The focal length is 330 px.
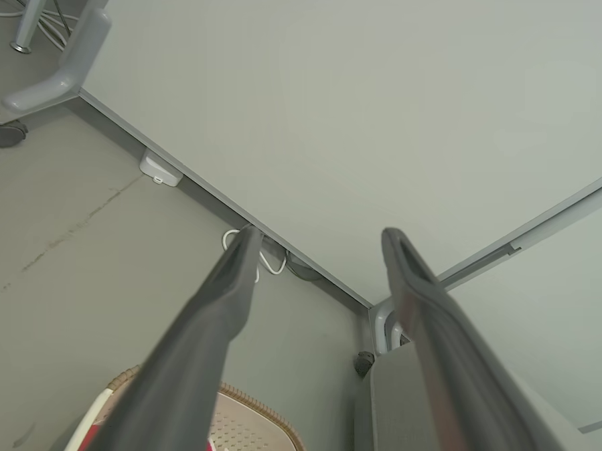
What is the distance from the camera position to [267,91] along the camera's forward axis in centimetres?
64.4

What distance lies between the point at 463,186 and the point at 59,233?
2.585 feet

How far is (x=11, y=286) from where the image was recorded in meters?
0.484

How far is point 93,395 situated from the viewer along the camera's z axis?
475 mm

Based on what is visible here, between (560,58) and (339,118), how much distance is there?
424 millimetres

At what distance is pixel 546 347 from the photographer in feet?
3.226

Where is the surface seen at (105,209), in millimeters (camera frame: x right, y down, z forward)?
(-374, -32, 657)

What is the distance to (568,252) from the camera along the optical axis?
30.29 inches

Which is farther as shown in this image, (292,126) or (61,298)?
(292,126)

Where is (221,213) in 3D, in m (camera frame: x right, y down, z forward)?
(-0.204, -0.033, 0.877)

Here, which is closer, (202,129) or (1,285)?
(1,285)

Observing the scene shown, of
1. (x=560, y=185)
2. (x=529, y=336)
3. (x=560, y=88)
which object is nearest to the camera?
(x=560, y=88)

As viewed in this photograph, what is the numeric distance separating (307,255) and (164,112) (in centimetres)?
47.8

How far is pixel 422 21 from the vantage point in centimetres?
53.6

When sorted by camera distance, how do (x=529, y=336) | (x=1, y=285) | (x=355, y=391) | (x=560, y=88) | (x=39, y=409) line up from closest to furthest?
(x=39, y=409) < (x=1, y=285) < (x=560, y=88) < (x=355, y=391) < (x=529, y=336)

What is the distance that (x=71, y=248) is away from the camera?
1.877 feet

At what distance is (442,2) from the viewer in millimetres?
515

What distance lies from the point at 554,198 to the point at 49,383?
987 mm

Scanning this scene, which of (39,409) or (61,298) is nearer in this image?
(39,409)

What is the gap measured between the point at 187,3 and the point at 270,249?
58.8 centimetres

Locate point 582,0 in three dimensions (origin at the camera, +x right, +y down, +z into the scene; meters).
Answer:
(0.473, -0.382, 0.476)

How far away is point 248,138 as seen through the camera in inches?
27.89

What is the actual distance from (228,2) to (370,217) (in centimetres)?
52.7
